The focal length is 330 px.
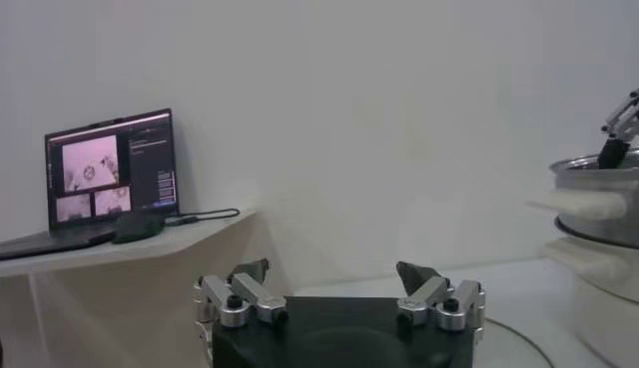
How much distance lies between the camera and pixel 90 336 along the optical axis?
0.892 metres

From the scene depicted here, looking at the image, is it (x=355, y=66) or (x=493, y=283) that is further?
(x=355, y=66)

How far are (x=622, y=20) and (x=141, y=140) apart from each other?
102.7 cm

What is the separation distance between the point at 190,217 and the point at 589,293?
0.614m

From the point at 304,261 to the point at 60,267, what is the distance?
456mm

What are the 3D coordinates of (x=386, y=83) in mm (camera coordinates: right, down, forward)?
(141, -218, 704)

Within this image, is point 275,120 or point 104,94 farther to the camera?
point 104,94

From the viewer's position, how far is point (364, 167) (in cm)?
72.8

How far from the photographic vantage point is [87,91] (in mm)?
831

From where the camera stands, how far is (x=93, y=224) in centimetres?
76.1

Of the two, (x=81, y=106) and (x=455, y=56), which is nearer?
(x=455, y=56)

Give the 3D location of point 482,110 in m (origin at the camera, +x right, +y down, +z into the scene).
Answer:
(0.333, -0.154, 0.675)

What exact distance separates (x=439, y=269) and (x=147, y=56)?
848 mm

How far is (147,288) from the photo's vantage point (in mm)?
848

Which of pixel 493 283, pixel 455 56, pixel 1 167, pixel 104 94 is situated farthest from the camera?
pixel 1 167

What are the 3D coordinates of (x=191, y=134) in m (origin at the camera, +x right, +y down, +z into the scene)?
(-0.315, -0.123, 0.793)

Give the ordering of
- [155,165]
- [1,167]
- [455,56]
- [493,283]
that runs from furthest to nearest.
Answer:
[1,167]
[155,165]
[455,56]
[493,283]

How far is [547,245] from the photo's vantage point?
389 millimetres

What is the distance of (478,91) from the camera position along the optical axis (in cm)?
67.3

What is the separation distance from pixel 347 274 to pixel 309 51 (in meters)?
0.509

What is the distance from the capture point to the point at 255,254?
791 mm

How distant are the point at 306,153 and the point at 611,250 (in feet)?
1.809

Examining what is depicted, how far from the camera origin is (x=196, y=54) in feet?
2.541
